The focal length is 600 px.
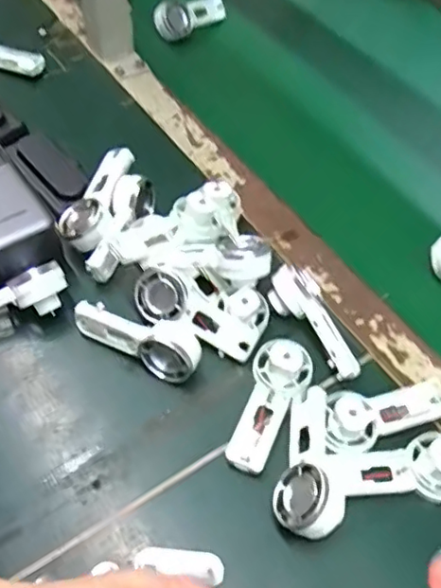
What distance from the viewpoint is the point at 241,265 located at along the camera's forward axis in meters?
0.425

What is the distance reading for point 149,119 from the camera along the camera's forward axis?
1.954 ft

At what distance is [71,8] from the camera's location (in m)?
0.724

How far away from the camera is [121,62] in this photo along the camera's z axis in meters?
0.628

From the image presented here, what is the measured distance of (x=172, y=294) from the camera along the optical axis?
0.429 metres

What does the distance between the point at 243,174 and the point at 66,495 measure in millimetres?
321

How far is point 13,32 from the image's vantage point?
63.2 cm

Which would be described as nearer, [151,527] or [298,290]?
[151,527]

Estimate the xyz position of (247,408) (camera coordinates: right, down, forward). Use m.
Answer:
(0.018, 0.077, 0.402)

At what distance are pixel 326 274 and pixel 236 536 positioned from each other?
221 mm

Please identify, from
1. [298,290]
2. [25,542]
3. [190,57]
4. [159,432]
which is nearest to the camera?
[25,542]

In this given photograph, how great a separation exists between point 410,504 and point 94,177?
33.3 centimetres

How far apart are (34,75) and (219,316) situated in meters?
0.347

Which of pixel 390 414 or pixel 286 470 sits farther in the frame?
pixel 390 414

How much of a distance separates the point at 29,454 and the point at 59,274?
125mm

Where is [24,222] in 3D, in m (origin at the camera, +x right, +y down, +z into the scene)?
(-0.141, -0.051, 0.435)

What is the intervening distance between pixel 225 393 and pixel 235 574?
0.115m

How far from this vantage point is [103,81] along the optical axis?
61.2 cm

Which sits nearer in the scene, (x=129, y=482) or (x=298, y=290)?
(x=129, y=482)

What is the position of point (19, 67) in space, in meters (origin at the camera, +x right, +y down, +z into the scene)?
(-0.203, -0.228, 0.615)

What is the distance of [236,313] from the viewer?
1.404 ft

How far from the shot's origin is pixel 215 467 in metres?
0.383

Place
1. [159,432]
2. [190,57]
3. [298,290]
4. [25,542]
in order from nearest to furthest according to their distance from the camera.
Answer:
1. [25,542]
2. [159,432]
3. [298,290]
4. [190,57]
